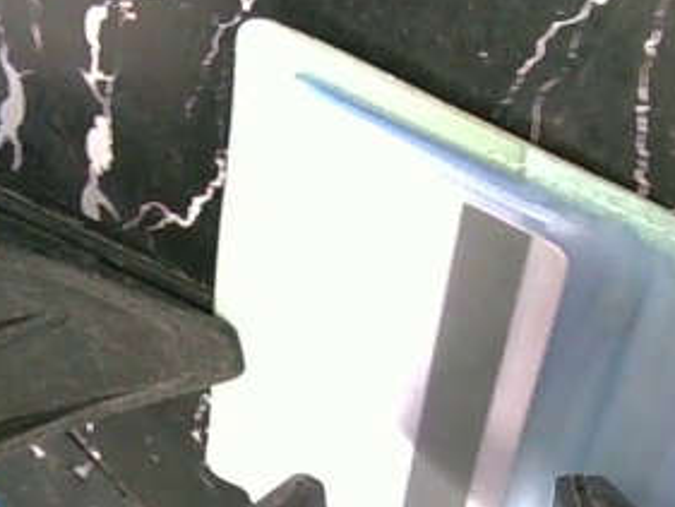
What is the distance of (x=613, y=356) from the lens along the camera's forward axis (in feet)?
0.44

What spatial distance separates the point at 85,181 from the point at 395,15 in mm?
104

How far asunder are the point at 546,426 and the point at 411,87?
59 millimetres

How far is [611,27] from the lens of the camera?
131mm

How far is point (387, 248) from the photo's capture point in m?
0.16

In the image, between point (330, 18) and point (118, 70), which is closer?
point (330, 18)

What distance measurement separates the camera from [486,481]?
15.8cm

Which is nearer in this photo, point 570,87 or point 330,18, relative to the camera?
point 570,87

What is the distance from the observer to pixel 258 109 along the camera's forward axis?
0.18 meters

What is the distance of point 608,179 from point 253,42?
0.07 metres

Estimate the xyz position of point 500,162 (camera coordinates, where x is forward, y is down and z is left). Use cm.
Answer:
(14.7, -1.4, -2.5)

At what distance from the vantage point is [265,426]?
0.643 ft

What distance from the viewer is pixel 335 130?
0.537 feet

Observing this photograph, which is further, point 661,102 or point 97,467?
point 97,467

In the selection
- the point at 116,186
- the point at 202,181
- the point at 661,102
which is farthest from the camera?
the point at 116,186

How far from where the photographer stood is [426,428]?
163 millimetres

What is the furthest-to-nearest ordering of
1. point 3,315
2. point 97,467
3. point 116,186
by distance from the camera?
point 97,467, point 116,186, point 3,315

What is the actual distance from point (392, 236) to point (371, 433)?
3.9 cm

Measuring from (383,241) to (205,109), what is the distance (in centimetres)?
5.5

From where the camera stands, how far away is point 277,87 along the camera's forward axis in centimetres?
17.2

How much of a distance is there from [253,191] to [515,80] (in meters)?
0.06

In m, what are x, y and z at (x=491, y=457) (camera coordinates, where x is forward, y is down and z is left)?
(0.155, 0.034, -0.026)

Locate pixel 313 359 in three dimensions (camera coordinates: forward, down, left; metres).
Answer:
(0.180, 0.020, 0.004)
